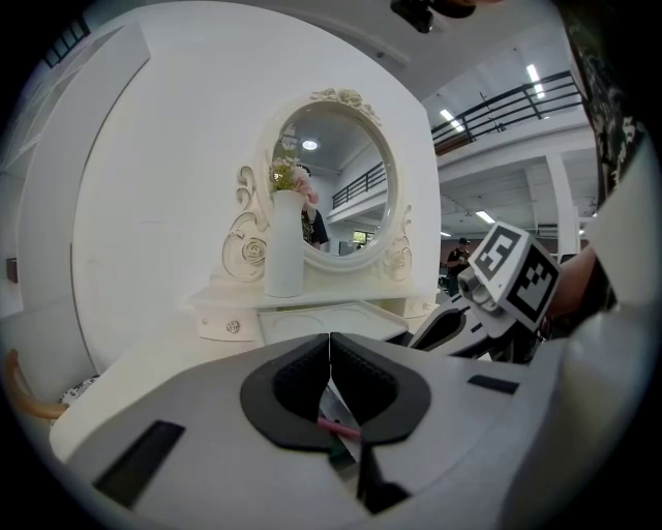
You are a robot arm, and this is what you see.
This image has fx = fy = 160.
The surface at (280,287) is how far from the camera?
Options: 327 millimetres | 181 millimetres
327 millimetres
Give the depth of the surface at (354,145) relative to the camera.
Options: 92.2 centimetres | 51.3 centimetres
51.3 centimetres
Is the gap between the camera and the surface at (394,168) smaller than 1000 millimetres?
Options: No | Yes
Yes
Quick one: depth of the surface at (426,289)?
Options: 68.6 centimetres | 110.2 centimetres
68.6 centimetres
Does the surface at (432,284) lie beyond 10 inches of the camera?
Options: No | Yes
Yes
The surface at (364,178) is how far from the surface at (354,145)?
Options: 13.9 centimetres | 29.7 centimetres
13.9 centimetres
